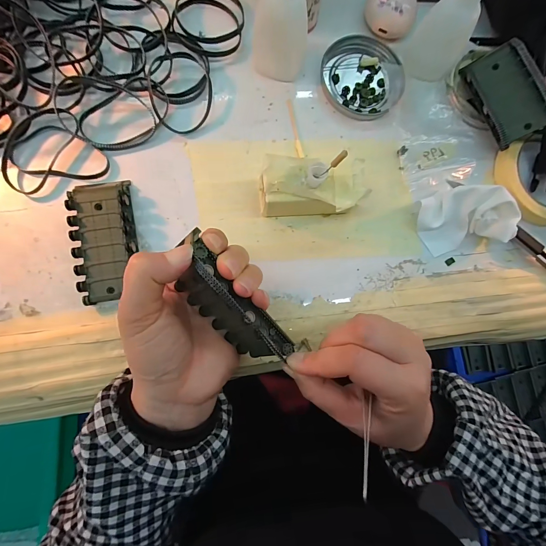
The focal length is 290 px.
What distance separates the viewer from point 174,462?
0.599ft

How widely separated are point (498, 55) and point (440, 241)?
180 mm

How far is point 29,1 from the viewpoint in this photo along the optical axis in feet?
0.885

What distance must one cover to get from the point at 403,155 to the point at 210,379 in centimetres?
25.4

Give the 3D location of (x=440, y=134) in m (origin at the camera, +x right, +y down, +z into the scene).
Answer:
(0.155, -0.127, 0.273)

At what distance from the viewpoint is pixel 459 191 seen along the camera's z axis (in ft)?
0.829

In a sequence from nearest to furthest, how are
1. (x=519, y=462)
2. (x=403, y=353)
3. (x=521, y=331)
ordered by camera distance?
1. (x=403, y=353)
2. (x=519, y=462)
3. (x=521, y=331)

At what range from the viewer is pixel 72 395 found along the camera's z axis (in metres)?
0.220

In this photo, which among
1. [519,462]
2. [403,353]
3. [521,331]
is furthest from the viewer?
[521,331]

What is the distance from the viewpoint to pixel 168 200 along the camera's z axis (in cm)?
25.7

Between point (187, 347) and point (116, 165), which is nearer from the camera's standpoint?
point (187, 347)

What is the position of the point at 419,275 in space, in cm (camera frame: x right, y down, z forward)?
(13.4, 0.3, 26.3)

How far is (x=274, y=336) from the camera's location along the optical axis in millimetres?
191

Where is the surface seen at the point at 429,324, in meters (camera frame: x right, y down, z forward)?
(0.141, 0.047, 0.254)

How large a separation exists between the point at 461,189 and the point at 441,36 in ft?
0.431

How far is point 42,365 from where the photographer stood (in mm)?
218

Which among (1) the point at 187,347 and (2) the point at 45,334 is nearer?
(1) the point at 187,347

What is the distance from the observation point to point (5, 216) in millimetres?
245

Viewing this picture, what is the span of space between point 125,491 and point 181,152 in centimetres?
26.2

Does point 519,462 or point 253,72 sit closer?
point 519,462

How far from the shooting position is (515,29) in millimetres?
272

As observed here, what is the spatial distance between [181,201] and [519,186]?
1.013 feet

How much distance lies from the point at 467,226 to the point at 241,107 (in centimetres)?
23.0
